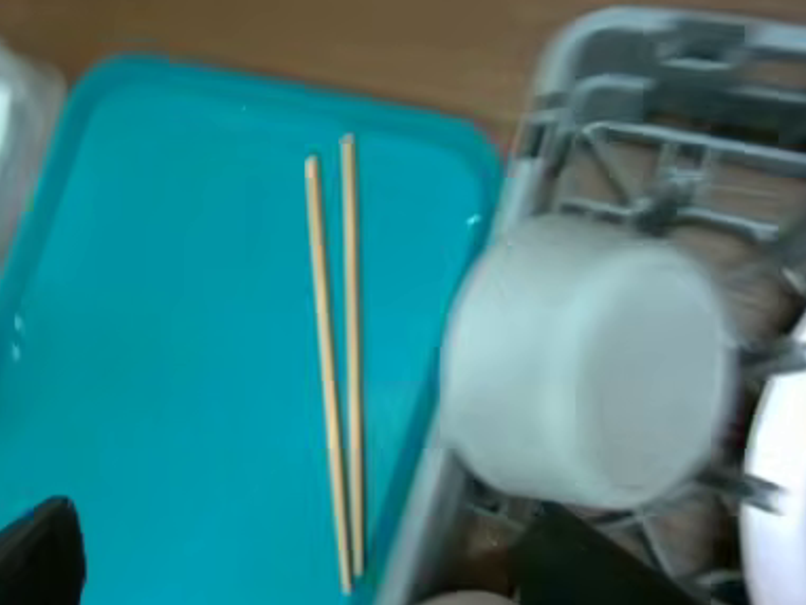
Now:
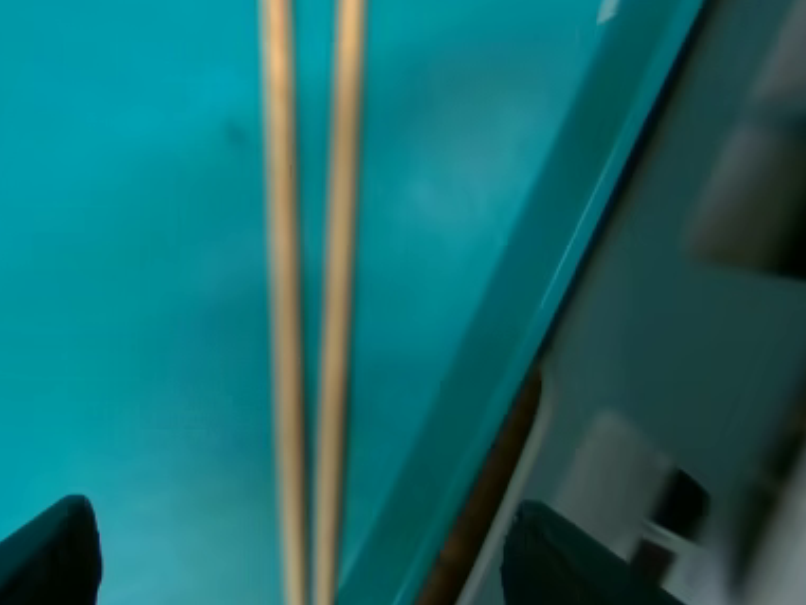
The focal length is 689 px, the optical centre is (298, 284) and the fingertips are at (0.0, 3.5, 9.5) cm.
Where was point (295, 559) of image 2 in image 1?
[342, 523]
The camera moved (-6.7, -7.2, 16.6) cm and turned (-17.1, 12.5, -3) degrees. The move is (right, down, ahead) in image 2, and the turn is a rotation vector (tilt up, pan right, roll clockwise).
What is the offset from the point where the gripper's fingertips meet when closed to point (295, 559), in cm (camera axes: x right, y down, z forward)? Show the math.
Same point in image 1: (342, 523)
Lens distortion: small
Without the rotation = (342, 523) rotated by (17.1, -12.5, 3) degrees = (185, 307)
Parallax in y = 307 - 559 = -252 px
Pixels from centre = 307 - 284 = 23 px
Depth = (focal length * move down - pixels from centre * move ahead) / parallax = (689 * (-7.2) - 23 * 16.6) / (-252) = (-4960.8 - 381.8) / (-252) = -5342.6 / (-252) = 21.2 cm
Right of the camera = (x - centre x) * depth / focal length = (295 - 298) * 21.2 / 689 = -0.1 cm
Down from the camera = (y - centre y) * depth / focal length = (559 - 284) * 21.2 / 689 = 8.5 cm
From the fingertips = (right, down, depth) - fingertips = (-0.1, 8.5, 21.2) - (0.0, 3.5, 9.5) = (-0.1, 5.0, 11.7) cm
Is that point where the fingertips would close? no
